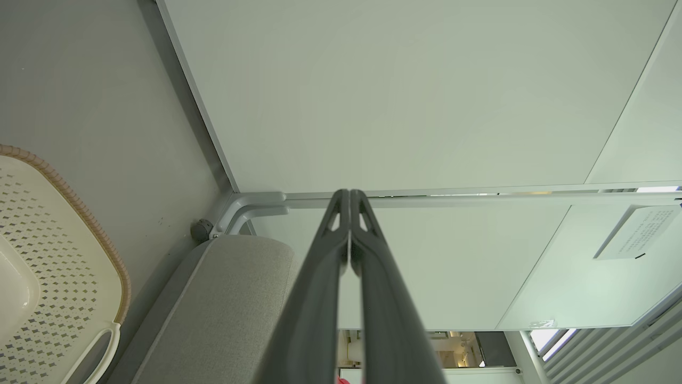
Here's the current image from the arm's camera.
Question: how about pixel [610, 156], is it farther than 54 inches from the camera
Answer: No

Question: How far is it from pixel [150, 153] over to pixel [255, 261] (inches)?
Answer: 14.5 inches

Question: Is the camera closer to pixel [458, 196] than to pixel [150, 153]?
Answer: No

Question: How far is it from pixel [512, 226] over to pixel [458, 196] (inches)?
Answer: 10.6 inches

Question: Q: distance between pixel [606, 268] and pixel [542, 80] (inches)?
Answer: 39.5 inches

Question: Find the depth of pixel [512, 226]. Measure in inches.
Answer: 37.2 inches

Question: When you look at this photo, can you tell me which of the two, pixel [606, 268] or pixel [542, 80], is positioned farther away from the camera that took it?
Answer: Pixel [606, 268]

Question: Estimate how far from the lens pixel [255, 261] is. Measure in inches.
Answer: 24.6 inches

